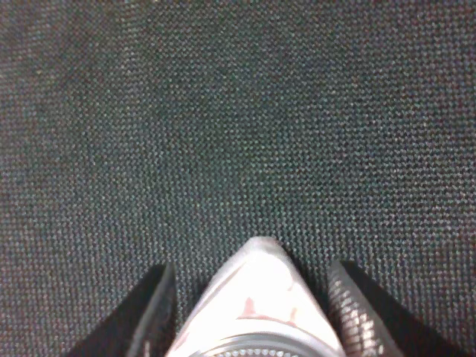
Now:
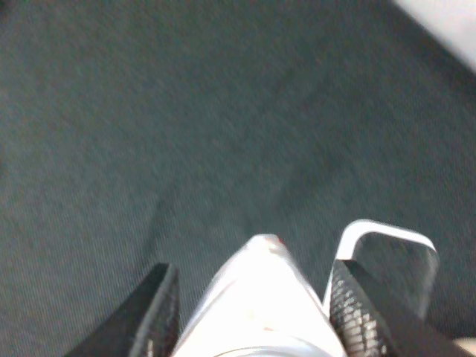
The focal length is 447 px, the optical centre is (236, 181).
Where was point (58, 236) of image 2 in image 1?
out of view
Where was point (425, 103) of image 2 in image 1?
out of view
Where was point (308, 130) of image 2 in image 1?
out of view
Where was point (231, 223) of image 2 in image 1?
out of view
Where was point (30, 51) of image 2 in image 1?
out of view
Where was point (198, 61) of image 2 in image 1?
[287, 199]
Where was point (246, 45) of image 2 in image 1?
[402, 170]
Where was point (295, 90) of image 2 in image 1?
out of view
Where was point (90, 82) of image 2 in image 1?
[58, 230]
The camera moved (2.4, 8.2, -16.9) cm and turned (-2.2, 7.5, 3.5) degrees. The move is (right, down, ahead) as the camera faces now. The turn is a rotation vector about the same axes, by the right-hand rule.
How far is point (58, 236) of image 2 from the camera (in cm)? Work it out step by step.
Same point in image 1: out of view, so can't triangulate
Estimated depth ≈ 30.7 cm
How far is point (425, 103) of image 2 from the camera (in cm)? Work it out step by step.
Same point in image 1: out of view, so can't triangulate
Estimated depth ≈ 31.3 cm
